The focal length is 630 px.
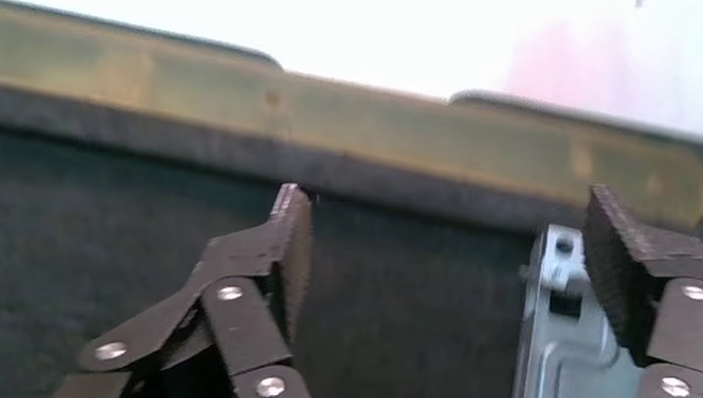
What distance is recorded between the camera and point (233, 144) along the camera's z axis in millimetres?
289

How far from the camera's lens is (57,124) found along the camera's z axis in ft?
0.955

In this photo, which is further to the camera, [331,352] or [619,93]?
[619,93]

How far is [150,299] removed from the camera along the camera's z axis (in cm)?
26.1

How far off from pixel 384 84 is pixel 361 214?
116 millimetres

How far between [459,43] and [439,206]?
0.481ft

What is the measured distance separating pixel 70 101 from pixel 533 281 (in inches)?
8.83

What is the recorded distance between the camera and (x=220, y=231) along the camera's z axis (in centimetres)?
27.5

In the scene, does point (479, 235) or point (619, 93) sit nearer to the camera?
point (479, 235)

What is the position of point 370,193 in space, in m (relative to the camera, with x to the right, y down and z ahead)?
(0.009, -0.002, 0.283)

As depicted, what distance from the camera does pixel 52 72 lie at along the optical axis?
306mm

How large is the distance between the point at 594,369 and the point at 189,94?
21.7 centimetres

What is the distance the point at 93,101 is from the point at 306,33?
140 mm

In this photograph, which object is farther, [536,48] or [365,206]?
[536,48]

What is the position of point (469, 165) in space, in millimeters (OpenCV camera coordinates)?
(56, -16, 294)

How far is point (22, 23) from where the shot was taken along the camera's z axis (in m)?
0.321

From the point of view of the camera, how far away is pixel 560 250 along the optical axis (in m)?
0.272

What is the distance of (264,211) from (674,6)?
312 millimetres

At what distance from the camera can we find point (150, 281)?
26.4cm

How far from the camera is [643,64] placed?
382mm

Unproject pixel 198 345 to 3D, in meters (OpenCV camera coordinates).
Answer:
(-0.025, 0.024, 0.106)
